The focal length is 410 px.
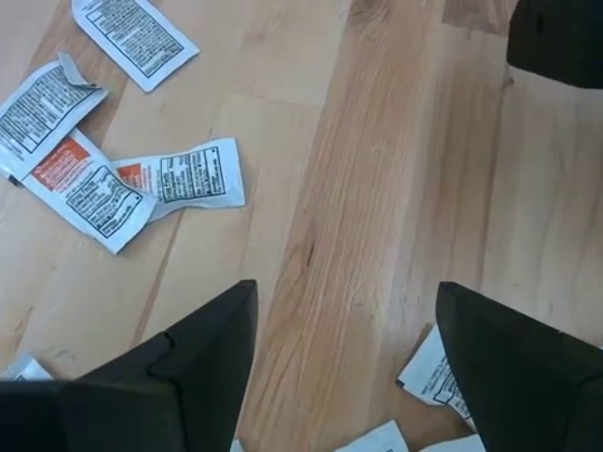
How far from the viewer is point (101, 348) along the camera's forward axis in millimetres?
150

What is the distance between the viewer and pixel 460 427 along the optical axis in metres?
0.143

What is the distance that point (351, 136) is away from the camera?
17.3 centimetres

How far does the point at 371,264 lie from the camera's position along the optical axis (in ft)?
0.520

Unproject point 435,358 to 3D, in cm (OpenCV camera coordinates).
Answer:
(4.9, 4.8, 14.7)

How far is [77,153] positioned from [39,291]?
0.056 metres

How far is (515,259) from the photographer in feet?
0.521

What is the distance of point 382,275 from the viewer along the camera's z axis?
15.7cm

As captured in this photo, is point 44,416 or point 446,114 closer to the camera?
point 44,416

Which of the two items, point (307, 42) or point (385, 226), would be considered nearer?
point (385, 226)

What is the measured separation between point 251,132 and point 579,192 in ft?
0.455

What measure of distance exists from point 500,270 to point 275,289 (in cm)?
8.7

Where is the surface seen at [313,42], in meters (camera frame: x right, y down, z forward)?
(0.005, -0.084, 0.186)

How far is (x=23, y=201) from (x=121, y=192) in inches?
1.58

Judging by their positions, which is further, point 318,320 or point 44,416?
point 318,320

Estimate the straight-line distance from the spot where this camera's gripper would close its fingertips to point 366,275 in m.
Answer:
0.050

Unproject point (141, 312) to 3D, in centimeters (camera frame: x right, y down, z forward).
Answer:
(-6.0, 3.2, 15.4)

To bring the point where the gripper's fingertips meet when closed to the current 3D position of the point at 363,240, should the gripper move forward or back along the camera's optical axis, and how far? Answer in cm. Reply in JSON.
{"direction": "forward", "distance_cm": 5.2}

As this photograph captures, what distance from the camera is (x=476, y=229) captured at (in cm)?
16.2

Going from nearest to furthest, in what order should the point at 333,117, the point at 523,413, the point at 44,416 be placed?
the point at 44,416 < the point at 523,413 < the point at 333,117

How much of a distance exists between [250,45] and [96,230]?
4.08 inches

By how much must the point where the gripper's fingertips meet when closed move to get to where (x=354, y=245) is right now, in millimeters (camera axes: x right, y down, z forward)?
(8, -11, 52)

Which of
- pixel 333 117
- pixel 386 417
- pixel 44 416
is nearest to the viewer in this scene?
pixel 44 416

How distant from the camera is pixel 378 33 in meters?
0.187

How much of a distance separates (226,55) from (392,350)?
143mm

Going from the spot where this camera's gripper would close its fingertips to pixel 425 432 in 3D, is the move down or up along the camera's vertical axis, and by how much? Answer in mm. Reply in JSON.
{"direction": "down", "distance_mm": 54}

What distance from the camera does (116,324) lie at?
0.500 ft
